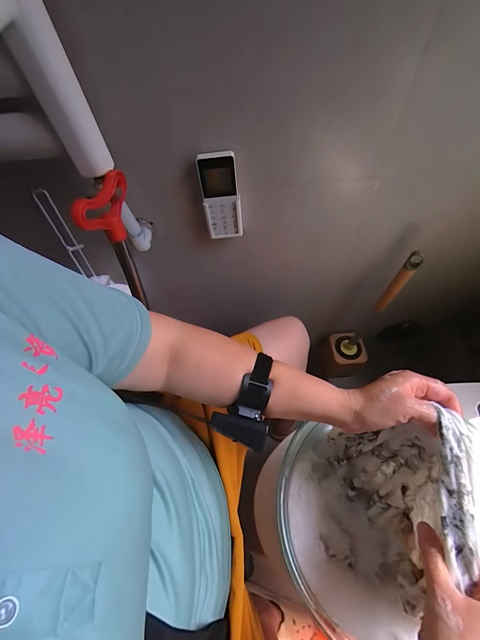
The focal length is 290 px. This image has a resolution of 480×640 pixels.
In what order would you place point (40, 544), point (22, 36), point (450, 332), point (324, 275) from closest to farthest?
point (40, 544)
point (22, 36)
point (324, 275)
point (450, 332)

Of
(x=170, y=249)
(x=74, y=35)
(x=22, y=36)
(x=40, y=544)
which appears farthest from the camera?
(x=170, y=249)

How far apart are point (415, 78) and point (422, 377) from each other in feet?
1.211

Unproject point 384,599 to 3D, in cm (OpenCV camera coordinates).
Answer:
(19.4, 37.5, 39.3)

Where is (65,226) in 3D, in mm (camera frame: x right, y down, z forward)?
(-297, -160, 499)

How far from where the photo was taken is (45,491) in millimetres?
171

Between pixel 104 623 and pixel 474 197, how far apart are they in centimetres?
71.1

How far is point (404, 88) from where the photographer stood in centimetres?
37.3

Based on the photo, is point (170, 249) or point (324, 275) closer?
point (170, 249)

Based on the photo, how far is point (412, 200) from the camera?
0.518m

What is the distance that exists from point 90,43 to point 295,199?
13.07 inches

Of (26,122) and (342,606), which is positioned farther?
(342,606)

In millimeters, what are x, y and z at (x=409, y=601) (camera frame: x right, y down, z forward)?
(204, 338, 353)

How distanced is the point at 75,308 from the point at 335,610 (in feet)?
1.691

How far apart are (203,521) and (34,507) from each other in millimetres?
224

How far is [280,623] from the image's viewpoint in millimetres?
697

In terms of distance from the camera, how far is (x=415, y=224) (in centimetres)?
55.3

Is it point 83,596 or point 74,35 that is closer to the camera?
point 83,596

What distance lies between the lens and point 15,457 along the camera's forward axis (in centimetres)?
16.4

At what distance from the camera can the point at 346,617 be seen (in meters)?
0.396

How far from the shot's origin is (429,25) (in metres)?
0.318

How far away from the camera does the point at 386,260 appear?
62.3 cm

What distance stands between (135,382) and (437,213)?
23.01 inches
